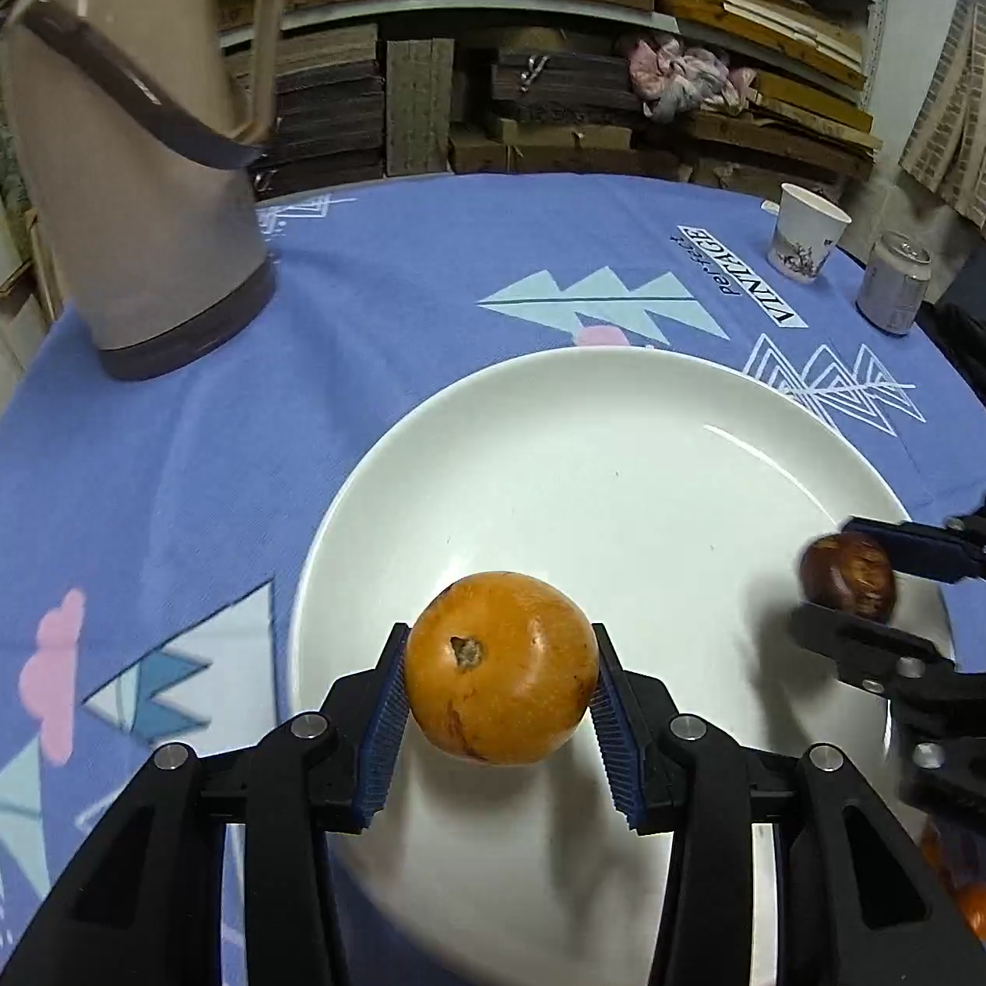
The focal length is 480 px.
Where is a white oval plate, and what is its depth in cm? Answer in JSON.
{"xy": [664, 488], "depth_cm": 20.0}
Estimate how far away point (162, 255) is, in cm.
20.1
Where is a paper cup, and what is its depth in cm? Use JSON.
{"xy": [811, 225], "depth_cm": 30.0}
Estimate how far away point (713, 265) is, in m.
0.342
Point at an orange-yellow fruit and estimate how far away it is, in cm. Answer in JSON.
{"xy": [500, 660], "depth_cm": 9.3}
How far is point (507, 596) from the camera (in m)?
0.101
